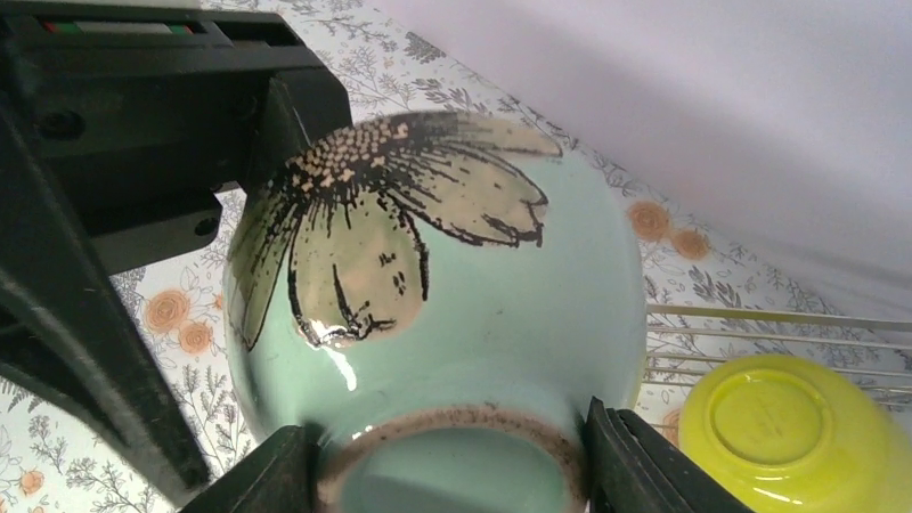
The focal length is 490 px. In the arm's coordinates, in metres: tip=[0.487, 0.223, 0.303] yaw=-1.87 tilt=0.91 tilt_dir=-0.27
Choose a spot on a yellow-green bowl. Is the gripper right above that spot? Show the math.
Yellow-green bowl: at (788, 436)
Where the gripper would land: (442, 452)
Offset right in the picture ≈ 0.171 m
Offset up in the picture ≈ 0.029 m
Picture right, in the arm's axes = (cos(yaw), sin(yaw)) = (cos(-1.87), sin(-1.87)) = (-0.295, -0.956)
Picture up, in the arm's axes = (-sin(yaw), cos(yaw)) = (0.956, -0.295)
Move = offset right × picture right + offset up × picture up = 0.171 × (-0.295, -0.956) + 0.029 × (0.956, -0.295) = (-0.023, -0.172) m
New position = tip + move = (0.487, 0.223) + (-0.023, -0.172) = (0.464, 0.051) m
Distance to move = √((-0.023)² + (-0.172)²) = 0.174 m
Lined up (within 0.02 m)? 0.174 ≥ 0.02, so no
